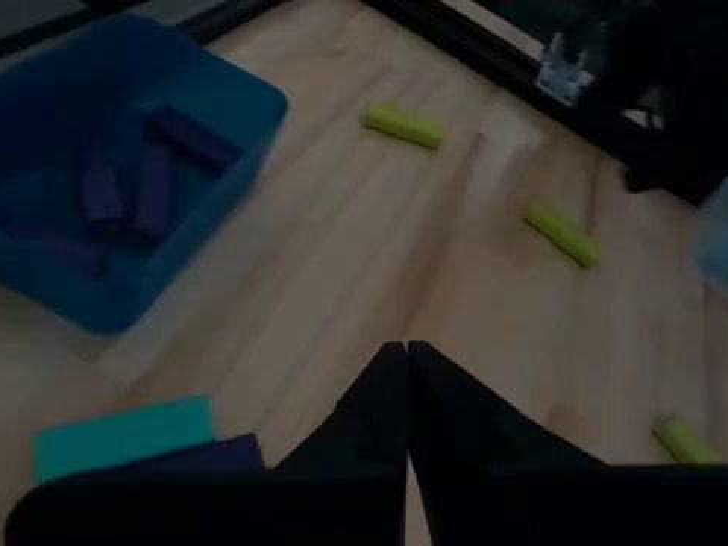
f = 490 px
Q1. Identify the one closer to the camera: pixel (398, 138) or pixel (144, 291).
A1. Pixel (144, 291).

Q2. Guess how far pixel (94, 375) is from the lens. (Unit: cm)
A2. 24.9 centimetres.

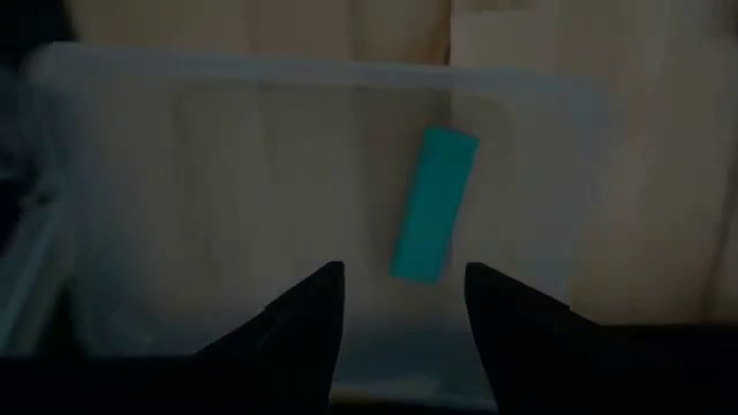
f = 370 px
Q3. Guess how far pixel (46, 89) is from the lens. (Unit: cm)
A3. 19.0 centimetres.

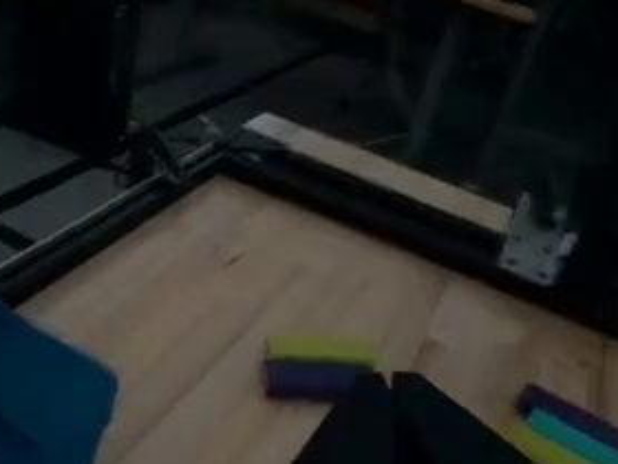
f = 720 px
Q4. Guess how far pixel (380, 213) is from the lens. (Unit: cm)
A4. 68.8 centimetres.

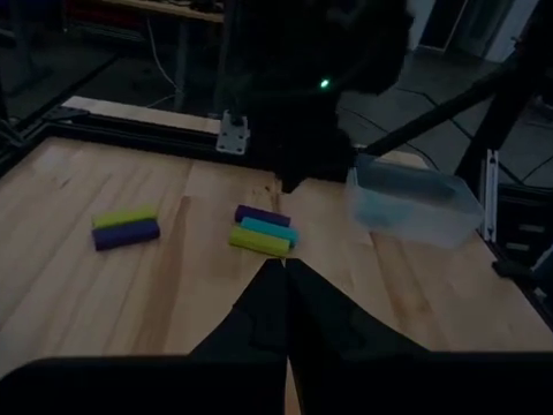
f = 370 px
Q5. Guess how far pixel (106, 24) is from the lens. (Unit: cm)
A5. 356.3 centimetres.

